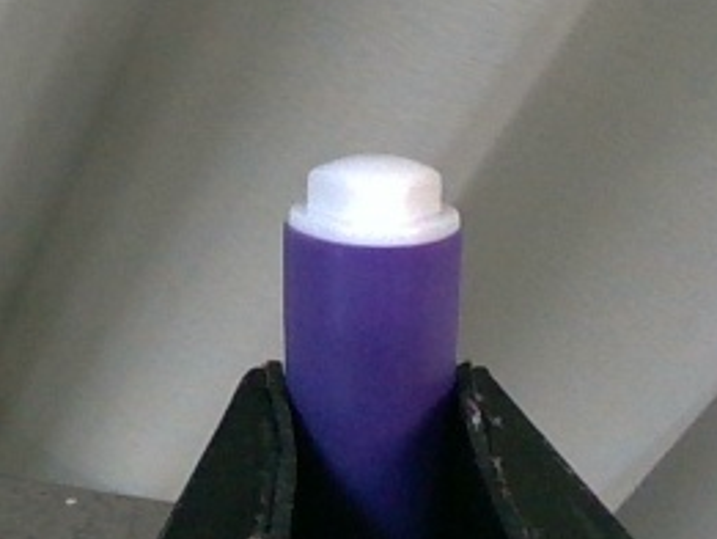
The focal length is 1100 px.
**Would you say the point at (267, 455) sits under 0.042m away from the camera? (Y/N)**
N.

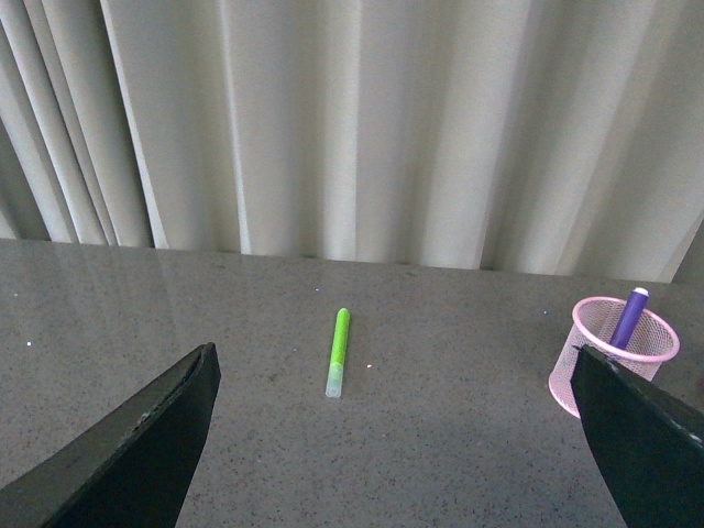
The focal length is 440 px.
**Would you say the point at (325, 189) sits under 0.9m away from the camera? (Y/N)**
Y.

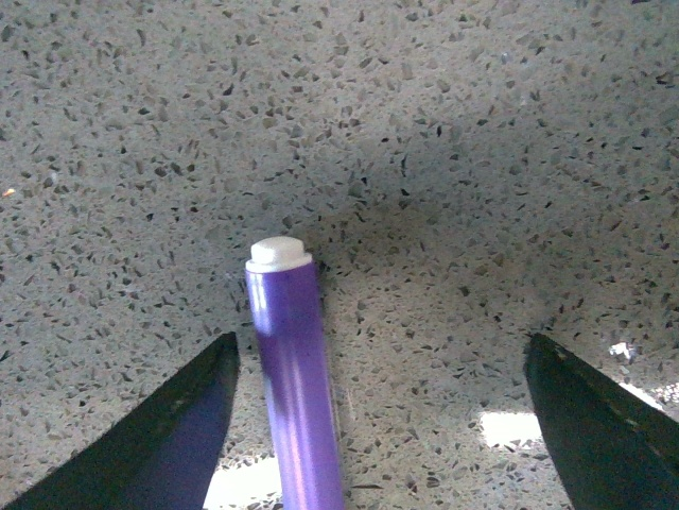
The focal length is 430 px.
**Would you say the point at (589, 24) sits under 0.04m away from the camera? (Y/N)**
N.

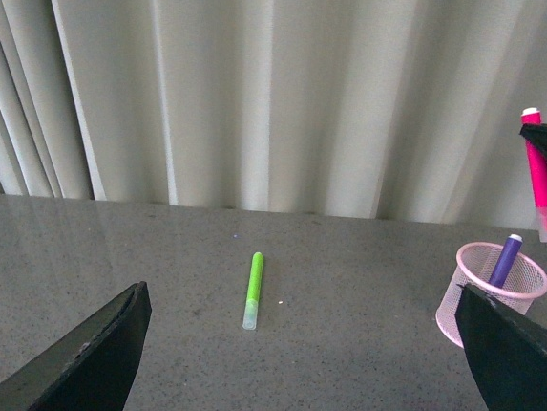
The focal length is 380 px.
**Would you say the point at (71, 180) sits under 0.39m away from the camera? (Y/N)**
N.

